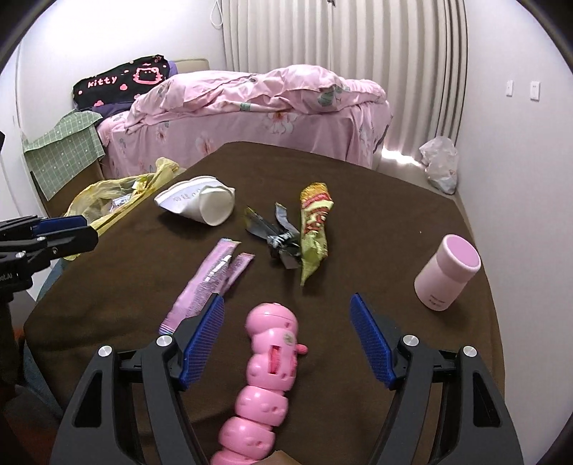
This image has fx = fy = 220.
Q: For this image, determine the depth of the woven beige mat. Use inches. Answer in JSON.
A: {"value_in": null}
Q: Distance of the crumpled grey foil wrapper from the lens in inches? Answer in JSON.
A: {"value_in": 8.7}
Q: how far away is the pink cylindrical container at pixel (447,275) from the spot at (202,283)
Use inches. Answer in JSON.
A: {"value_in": 8.6}
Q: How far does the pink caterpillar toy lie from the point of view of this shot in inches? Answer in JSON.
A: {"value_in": 4.7}
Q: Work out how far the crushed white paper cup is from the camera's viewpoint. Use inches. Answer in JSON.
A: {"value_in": 9.2}
